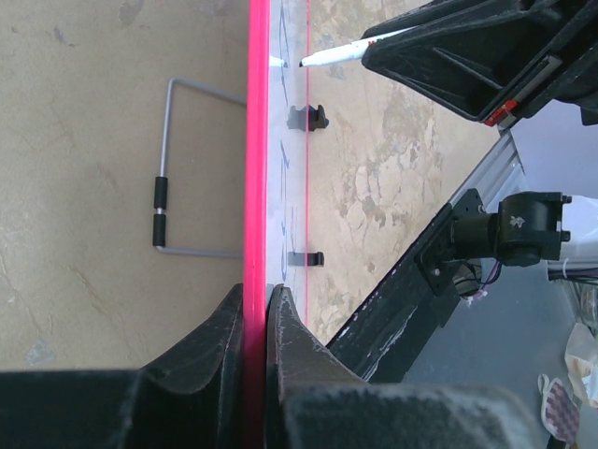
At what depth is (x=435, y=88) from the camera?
0.239 m

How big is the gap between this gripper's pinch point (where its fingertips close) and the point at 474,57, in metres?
0.178

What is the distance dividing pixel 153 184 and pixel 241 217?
0.295ft

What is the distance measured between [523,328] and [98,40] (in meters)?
0.775

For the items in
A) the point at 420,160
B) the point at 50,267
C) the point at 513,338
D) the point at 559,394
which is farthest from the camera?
the point at 559,394

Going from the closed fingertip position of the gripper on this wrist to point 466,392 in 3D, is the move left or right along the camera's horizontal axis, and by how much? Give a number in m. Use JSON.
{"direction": "right", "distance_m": 0.030}

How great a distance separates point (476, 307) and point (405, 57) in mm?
512

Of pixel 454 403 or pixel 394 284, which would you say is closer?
pixel 454 403

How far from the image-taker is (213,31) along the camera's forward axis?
0.377m

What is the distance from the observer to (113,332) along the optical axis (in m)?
0.295

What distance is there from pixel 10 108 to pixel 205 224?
0.165m

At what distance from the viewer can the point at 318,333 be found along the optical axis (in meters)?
0.427

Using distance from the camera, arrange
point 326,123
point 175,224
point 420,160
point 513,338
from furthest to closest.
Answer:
point 513,338, point 420,160, point 326,123, point 175,224

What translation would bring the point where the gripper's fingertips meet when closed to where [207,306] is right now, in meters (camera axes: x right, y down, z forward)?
(-0.065, 0.046, 0.199)

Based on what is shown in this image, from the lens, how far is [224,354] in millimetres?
87

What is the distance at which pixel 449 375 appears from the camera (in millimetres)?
569

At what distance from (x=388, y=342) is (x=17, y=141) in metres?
0.427

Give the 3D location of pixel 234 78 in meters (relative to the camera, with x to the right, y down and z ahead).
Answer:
(-0.063, -0.142, 0.388)

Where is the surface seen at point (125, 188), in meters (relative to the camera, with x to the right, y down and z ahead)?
(-0.137, -0.028, 0.311)

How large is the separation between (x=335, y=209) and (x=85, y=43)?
289 millimetres

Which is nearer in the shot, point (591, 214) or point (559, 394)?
point (591, 214)

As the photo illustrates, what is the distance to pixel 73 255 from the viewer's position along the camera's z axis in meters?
0.283

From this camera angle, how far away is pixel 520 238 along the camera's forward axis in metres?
0.485

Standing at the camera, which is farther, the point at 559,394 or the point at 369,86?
the point at 559,394

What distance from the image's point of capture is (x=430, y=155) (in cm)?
60.0

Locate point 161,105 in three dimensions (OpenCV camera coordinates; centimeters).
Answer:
(-11.8, -10.1, 33.7)

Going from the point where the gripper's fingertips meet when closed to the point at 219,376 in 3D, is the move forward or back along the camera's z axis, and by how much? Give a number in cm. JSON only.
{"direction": "back", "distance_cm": 7.1}
